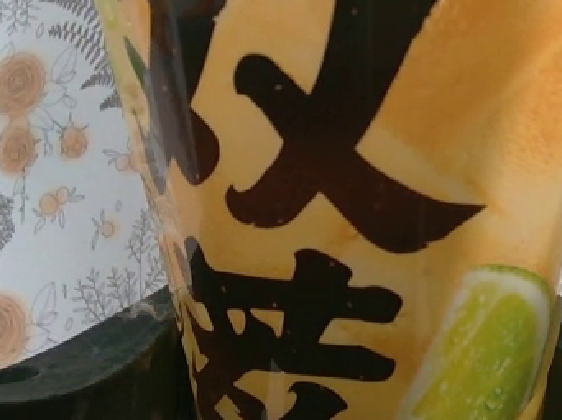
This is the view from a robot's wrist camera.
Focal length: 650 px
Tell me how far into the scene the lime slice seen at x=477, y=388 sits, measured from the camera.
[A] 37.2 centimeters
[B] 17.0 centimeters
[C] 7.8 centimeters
C

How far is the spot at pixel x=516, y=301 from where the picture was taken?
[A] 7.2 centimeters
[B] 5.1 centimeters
A

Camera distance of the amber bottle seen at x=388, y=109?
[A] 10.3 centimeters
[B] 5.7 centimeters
B

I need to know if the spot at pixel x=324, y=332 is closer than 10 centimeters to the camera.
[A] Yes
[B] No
A

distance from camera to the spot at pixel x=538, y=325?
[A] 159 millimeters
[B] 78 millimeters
B

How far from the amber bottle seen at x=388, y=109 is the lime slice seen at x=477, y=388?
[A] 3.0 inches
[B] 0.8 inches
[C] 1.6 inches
C

